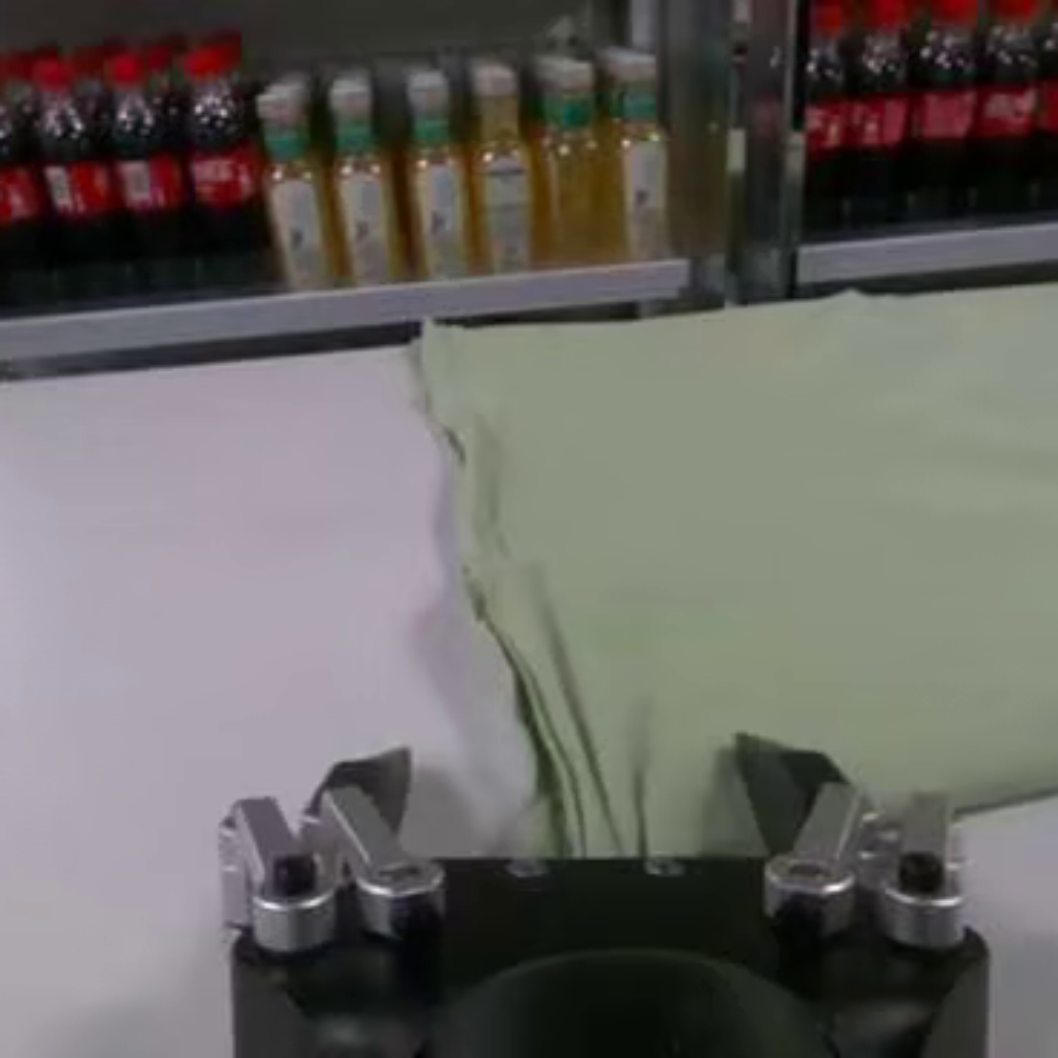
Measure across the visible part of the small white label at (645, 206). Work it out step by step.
True size ≈ 11.7 cm
Edge pixels: (643, 142), (648, 260)
Apparent size = √((648 - 643)² + (260 - 142)²) = 118 px
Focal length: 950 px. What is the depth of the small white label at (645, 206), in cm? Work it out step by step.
Distance from the camera = focal length · true size / apparent size = 950 · 11.7 / 118 = 94.2 cm
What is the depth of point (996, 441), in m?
0.388
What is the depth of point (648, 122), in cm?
97.1
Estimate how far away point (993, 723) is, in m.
0.235
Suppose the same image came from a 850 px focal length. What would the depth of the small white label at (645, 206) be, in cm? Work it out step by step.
Distance from the camera = focal length · true size / apparent size = 850 · 11.7 / 118 = 84.3 cm
